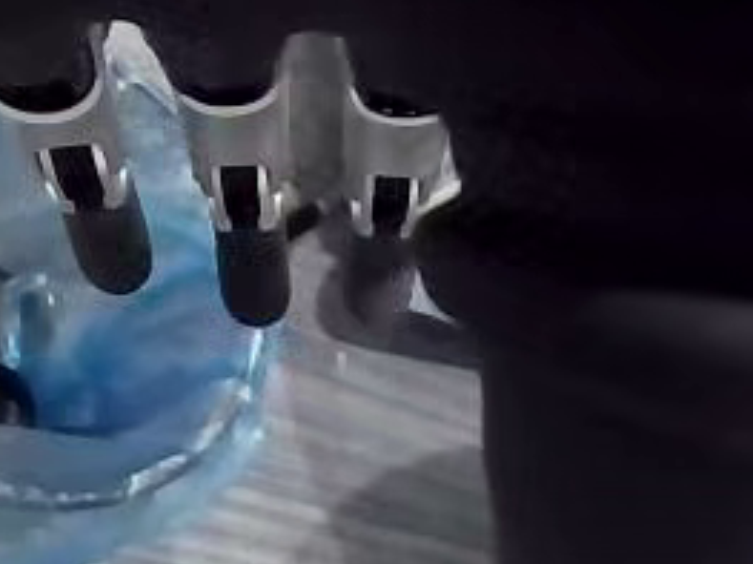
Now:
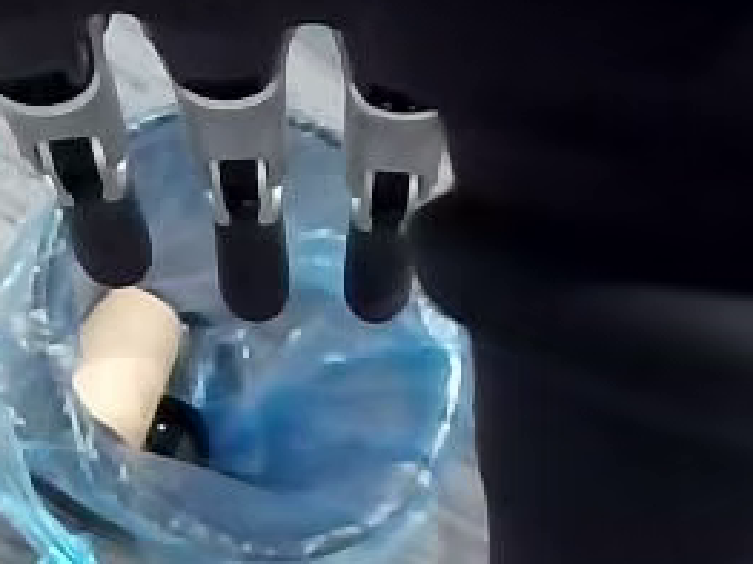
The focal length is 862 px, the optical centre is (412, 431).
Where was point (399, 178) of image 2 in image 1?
on the gripper
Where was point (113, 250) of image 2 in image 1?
on the gripper
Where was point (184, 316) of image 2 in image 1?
out of view
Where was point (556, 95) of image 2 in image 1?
on the gripper
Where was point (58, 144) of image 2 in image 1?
on the gripper
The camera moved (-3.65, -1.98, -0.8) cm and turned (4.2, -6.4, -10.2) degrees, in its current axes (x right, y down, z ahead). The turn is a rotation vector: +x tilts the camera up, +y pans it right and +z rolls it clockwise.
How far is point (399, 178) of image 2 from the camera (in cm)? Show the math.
Match in image 1: it moves with the camera, so can't triangulate
Depth by eye ~ 15.1 cm
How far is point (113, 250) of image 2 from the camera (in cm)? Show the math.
Match in image 1: it moves with the camera, so can't triangulate
Depth by eye ~ 17.0 cm
